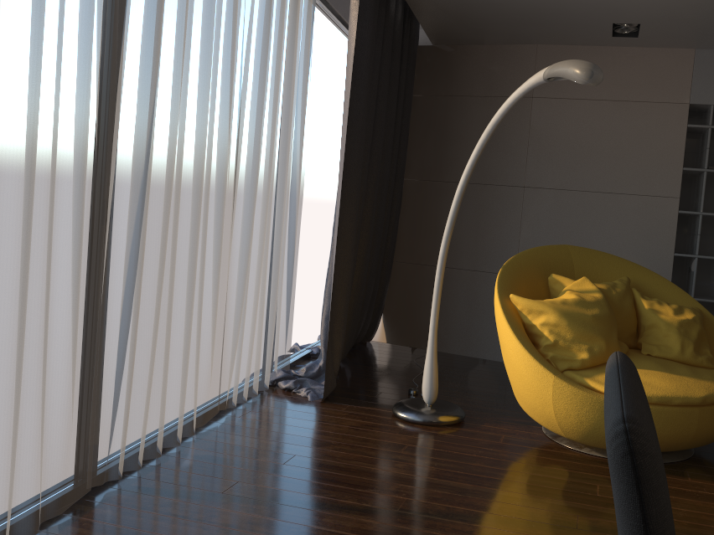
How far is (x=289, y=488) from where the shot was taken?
2.93 m

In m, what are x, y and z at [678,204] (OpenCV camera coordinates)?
(2.39, -0.47, 5.28)

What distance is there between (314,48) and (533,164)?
1.90 metres

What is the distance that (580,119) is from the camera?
216 inches

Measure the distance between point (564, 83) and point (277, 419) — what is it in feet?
11.1

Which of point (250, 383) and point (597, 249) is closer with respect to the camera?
point (250, 383)

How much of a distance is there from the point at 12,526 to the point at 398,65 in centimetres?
389

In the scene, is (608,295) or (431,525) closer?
(431,525)

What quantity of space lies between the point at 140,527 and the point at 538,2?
3.70 m

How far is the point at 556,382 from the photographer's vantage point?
10.9 ft

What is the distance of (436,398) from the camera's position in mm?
4068

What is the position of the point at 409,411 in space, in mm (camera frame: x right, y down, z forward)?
(282, 771, 3955)

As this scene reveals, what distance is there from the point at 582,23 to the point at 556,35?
405 mm

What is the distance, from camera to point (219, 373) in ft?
12.3

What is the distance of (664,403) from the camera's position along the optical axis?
331 cm

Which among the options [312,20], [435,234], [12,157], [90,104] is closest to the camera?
[12,157]

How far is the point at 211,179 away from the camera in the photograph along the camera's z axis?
346 centimetres

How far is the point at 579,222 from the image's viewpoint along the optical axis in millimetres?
5521

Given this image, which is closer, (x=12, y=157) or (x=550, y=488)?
(x=12, y=157)

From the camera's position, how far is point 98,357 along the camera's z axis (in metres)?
2.72

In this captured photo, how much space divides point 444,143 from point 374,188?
1191 mm

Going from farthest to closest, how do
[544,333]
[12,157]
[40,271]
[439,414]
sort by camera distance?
[439,414] → [544,333] → [40,271] → [12,157]

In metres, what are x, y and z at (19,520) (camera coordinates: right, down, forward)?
(-1.03, 0.77, 2.38)
